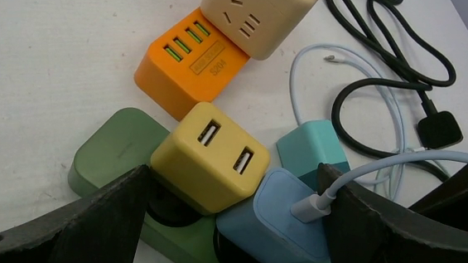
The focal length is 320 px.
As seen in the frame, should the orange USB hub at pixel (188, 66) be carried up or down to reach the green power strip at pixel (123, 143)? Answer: Down
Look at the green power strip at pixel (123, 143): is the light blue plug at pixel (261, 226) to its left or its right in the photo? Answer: Right
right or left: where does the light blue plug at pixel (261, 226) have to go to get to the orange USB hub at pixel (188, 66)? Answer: Left
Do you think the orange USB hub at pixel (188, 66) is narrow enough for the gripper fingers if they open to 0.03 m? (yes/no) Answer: No
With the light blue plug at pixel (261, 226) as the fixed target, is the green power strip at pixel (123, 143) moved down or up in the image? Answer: Down
